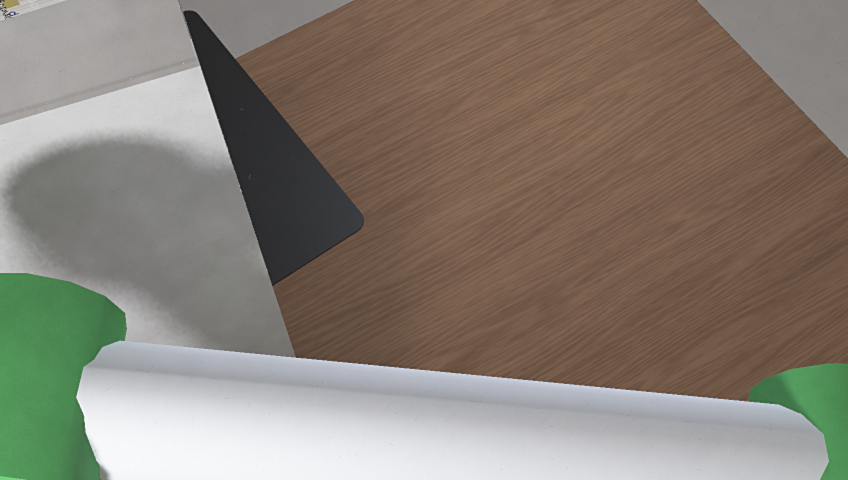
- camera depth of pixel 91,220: 31.7 inches
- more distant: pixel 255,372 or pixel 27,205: pixel 27,205
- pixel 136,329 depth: 37.9 inches
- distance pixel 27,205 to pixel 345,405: 10.7 inches
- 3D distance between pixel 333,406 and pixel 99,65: 10.2 inches
